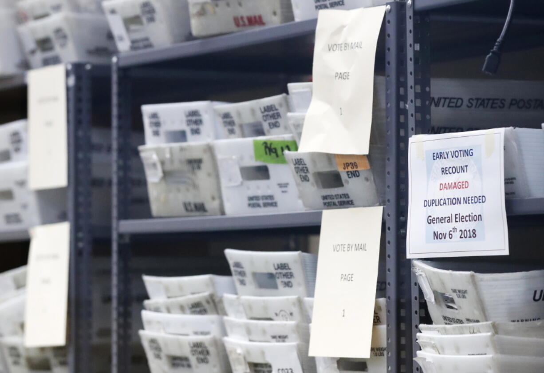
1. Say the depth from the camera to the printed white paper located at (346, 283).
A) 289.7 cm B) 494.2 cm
A)
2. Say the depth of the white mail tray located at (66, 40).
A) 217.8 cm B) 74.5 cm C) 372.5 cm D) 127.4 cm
C)
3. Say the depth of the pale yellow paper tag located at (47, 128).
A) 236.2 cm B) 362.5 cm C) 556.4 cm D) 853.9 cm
B)
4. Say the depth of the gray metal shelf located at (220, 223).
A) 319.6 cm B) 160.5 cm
A)
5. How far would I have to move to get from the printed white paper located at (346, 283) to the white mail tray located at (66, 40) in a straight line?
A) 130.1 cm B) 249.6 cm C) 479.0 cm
A)
